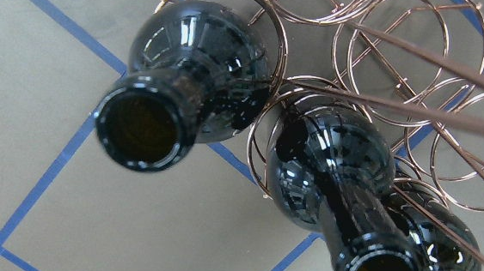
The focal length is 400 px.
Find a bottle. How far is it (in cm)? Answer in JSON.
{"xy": [193, 87], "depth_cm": 13.2}
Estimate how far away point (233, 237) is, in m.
0.412
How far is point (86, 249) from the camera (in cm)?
41.3
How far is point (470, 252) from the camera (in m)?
0.226
